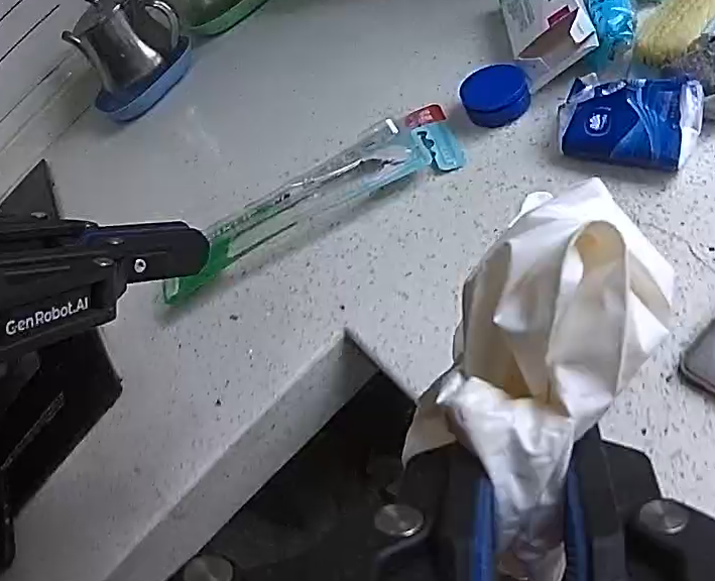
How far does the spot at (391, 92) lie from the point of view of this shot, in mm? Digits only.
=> 447
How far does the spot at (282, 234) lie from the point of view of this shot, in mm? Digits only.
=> 414
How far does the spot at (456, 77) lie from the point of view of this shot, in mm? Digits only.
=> 426
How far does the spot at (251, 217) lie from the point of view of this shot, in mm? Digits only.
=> 432
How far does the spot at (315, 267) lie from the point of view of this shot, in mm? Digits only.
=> 385
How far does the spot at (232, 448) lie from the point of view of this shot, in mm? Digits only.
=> 339
